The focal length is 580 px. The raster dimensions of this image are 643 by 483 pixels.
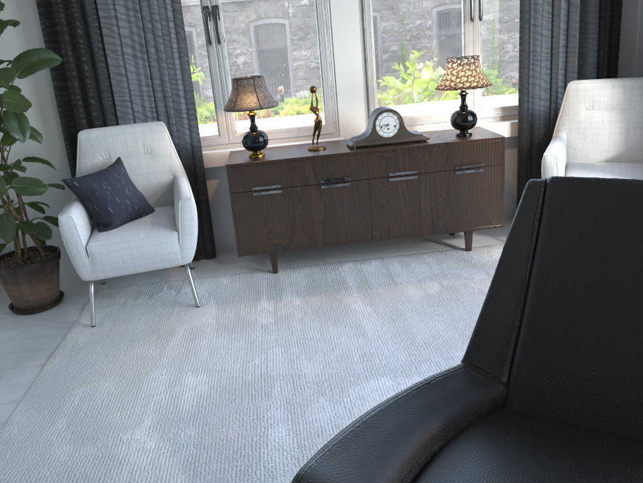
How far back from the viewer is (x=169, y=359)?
2.28 m

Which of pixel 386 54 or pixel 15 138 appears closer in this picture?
pixel 15 138

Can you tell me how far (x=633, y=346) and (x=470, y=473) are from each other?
415 mm

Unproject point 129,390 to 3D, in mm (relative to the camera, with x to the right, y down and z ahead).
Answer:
(-693, 537, 2106)

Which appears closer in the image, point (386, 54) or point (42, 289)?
point (42, 289)

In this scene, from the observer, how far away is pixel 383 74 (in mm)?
3228

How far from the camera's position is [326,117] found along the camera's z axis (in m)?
3.25

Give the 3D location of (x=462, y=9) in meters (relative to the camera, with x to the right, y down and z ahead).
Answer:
(0.78, -1.28, 3.15)

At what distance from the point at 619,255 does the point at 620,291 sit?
0.07 metres

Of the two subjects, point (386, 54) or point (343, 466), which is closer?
point (343, 466)

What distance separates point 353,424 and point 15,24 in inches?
90.8

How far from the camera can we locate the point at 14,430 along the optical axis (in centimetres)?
194

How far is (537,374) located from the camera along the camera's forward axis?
126cm

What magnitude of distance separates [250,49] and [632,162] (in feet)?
7.02

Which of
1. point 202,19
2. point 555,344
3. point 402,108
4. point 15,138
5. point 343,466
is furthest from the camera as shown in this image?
point 402,108

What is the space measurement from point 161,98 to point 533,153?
2087mm

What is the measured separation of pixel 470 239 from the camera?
3.07 metres

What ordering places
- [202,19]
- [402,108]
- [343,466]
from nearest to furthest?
[343,466] < [202,19] < [402,108]

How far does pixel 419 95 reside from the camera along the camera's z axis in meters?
3.28

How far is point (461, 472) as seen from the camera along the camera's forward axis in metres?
1.09

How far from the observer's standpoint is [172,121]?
10.1 ft

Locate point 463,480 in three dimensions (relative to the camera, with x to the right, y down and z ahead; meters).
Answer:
(0.26, 0.44, 1.07)

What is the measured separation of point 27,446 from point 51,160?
1.83 meters
